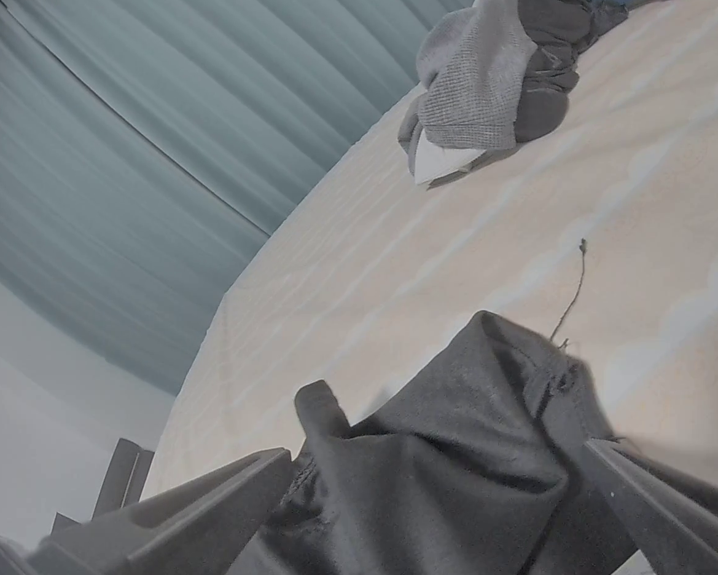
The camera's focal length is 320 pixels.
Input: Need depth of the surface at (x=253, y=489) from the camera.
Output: ~7.6 centimeters
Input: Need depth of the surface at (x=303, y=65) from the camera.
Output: ~121.7 centimeters
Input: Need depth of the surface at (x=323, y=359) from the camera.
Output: ~28.9 centimeters
